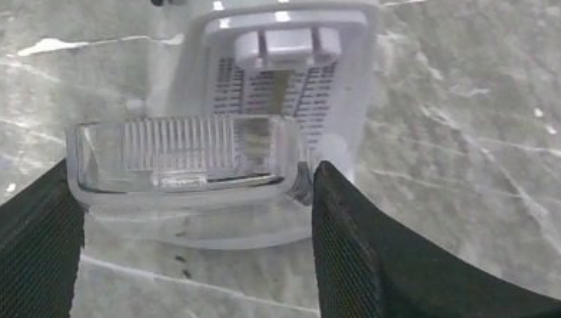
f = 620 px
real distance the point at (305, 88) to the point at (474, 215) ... 210mm
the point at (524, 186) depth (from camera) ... 326mm
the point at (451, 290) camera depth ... 79mm
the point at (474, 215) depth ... 321mm
